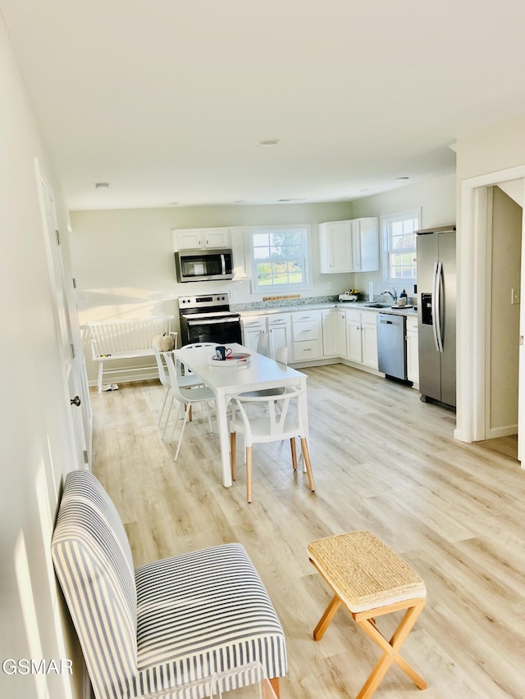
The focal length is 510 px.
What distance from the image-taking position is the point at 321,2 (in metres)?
1.72

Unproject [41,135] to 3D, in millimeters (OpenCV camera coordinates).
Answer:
(-1262, -1222, 2898)

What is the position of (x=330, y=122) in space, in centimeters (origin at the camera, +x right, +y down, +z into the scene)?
(43, -144, 322)

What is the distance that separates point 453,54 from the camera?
2.26 m

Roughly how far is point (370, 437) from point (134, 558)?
2.39 m

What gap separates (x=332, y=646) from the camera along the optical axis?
2.09 meters

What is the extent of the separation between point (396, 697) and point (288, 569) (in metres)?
0.88

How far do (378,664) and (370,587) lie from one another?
30 cm

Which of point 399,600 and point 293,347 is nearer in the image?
point 399,600

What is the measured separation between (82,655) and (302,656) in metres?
0.85

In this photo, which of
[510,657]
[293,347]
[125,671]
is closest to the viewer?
[125,671]

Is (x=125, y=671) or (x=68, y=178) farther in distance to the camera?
(x=68, y=178)

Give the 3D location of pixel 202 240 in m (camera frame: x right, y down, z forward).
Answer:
(-0.85, -1.54, 7.15)

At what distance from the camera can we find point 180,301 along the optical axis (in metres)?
7.23

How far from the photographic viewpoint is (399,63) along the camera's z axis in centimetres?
232

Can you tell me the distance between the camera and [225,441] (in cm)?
363

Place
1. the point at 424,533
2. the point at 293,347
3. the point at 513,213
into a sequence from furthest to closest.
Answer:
the point at 293,347
the point at 513,213
the point at 424,533

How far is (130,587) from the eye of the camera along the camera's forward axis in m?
1.69

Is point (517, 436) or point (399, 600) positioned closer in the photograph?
point (399, 600)

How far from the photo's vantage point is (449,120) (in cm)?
338

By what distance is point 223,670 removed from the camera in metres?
1.56

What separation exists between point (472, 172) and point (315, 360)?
4.15 metres

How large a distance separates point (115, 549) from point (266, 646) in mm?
573
